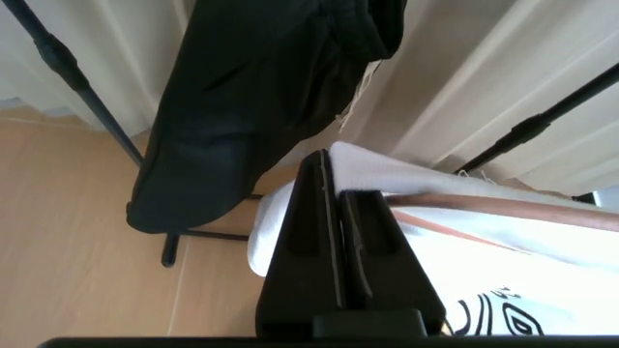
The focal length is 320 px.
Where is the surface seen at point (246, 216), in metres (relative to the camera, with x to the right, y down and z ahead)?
(-0.237, 0.162, 1.235)

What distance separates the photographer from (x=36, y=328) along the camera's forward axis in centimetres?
93.6

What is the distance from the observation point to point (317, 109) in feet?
1.215

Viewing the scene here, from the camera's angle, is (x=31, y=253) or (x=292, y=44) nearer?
(x=292, y=44)

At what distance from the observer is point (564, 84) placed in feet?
2.259

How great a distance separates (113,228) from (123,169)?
241 millimetres

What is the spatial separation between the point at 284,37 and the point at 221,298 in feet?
3.303

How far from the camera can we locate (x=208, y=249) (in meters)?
1.145

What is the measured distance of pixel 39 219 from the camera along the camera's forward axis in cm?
108.4

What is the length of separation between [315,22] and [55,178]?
1.301 metres

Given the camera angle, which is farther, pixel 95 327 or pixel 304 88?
pixel 95 327

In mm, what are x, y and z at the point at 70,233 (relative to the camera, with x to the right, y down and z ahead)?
(-819, 204, 1080)

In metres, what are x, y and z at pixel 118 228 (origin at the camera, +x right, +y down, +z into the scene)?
(-0.674, 0.193, 1.121)

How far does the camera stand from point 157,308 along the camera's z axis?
1.019 metres

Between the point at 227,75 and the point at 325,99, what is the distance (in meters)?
0.133

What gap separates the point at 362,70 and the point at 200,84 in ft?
0.582

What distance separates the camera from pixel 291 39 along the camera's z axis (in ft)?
0.873

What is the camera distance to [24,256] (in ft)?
3.356

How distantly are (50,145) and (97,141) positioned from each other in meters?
0.160

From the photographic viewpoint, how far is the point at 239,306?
1063 millimetres

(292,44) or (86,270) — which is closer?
(292,44)
